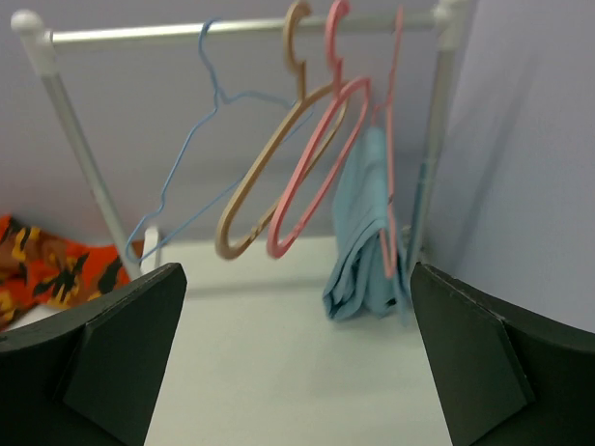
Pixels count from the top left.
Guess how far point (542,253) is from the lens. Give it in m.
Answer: About 0.473 meters.
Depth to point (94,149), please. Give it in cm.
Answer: Around 71.1 centimeters.
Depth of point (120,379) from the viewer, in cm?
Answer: It's about 9.7 centimeters away.
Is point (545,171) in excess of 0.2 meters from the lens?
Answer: Yes
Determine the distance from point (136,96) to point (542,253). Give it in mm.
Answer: 660 millimeters
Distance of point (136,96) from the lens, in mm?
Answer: That's 647 millimeters.
